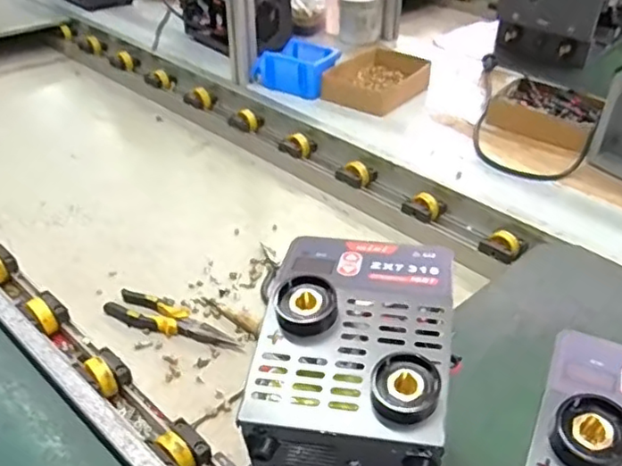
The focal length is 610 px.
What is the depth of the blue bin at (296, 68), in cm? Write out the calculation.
Edge pixels: (251, 76), (340, 54)
True span parallel to the image plane: about 18.3 cm
Span in the image = sqrt((340 - 251)^2 + (76 - 54)^2) = 92 px
Depth = focal length * true span / span in the image = 610 * 18.3 / 92 = 121.3 cm
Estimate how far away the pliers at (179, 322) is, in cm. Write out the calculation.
Edge pixels: (103, 311), (240, 345)
True span parallel to the image plane: about 18.5 cm
Span in the image = sqrt((240 - 103)^2 + (345 - 311)^2) = 141 px
Depth = focal length * true span / span in the image = 610 * 18.5 / 141 = 80.0 cm
